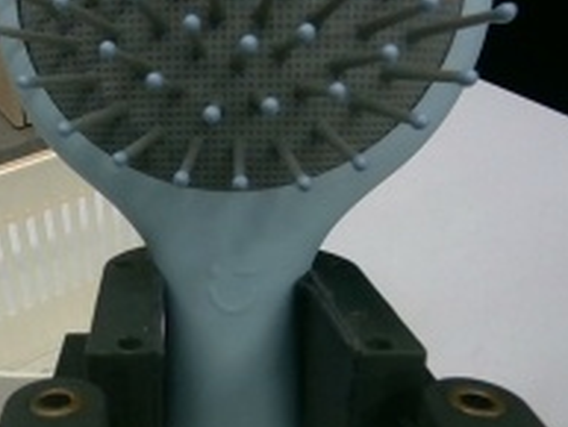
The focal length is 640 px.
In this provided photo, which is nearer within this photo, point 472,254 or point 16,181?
point 16,181

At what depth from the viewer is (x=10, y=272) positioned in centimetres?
25.9

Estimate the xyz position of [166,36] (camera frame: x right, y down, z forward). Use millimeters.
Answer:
(-15, -23, 82)

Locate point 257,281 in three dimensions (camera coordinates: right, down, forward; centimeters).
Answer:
(-0.4, 0.9, 8.9)

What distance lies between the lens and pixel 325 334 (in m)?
0.085

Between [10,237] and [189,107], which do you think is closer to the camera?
[189,107]

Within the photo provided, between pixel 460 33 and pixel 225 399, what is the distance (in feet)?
0.188

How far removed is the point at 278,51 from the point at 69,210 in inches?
8.16

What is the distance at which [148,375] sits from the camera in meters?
0.073

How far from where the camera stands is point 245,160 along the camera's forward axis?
0.085m

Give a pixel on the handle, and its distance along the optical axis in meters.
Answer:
[236,346], 0.090 meters

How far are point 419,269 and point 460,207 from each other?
72mm

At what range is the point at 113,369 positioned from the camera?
0.238 ft

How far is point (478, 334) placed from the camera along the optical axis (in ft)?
1.159

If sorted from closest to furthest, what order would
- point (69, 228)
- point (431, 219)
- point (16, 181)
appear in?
point (16, 181) → point (69, 228) → point (431, 219)

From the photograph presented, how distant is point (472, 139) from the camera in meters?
0.511

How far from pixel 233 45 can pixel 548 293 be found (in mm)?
346

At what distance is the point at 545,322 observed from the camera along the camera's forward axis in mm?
367
